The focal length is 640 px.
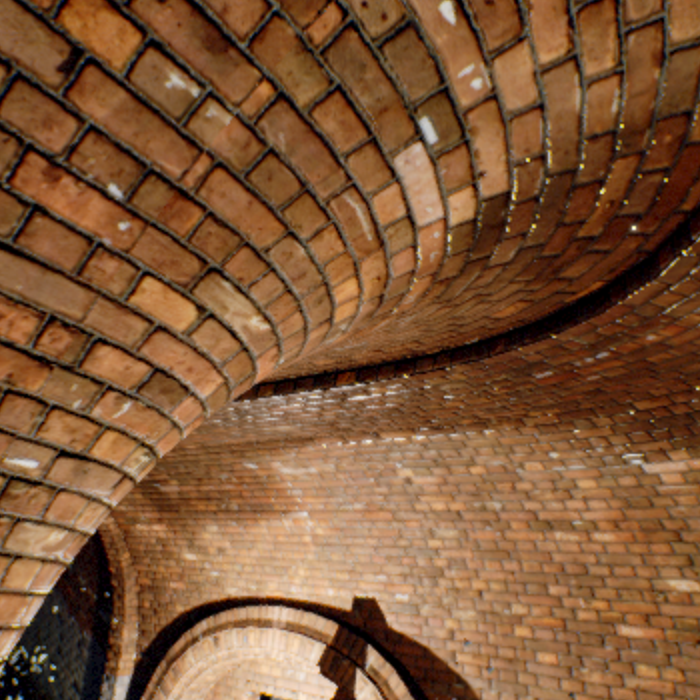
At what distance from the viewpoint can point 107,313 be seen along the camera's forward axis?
141 centimetres

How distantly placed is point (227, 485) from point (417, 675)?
2505mm

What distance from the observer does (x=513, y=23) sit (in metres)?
1.41

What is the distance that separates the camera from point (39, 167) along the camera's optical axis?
3.94 ft

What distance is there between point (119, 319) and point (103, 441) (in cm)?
33

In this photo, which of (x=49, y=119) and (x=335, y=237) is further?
(x=335, y=237)

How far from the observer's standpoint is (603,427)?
3885mm

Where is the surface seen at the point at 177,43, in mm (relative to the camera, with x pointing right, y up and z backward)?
(-308, 535, -1198)

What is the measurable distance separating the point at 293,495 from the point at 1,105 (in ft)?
16.5

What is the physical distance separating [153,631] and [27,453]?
278 inches

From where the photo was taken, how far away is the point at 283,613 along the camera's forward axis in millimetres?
6210

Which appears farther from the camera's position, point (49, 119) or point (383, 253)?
point (383, 253)

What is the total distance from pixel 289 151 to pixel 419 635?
5.05 m

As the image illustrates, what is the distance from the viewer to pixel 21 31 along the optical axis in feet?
3.55

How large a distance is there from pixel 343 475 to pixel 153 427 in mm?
3794

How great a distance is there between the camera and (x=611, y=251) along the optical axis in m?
2.34

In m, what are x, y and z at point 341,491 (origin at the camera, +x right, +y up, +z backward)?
(-0.08, -1.26, -5.49)

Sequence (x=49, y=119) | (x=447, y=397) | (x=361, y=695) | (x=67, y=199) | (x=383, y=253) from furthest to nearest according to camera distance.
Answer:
(x=361, y=695)
(x=447, y=397)
(x=383, y=253)
(x=67, y=199)
(x=49, y=119)

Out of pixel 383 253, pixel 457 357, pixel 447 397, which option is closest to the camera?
pixel 383 253

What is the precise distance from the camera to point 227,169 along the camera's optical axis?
139 centimetres

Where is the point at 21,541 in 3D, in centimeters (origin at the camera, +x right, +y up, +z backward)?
(-78, -46, -147)

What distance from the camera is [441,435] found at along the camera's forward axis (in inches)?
178

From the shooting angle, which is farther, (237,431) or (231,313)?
(237,431)
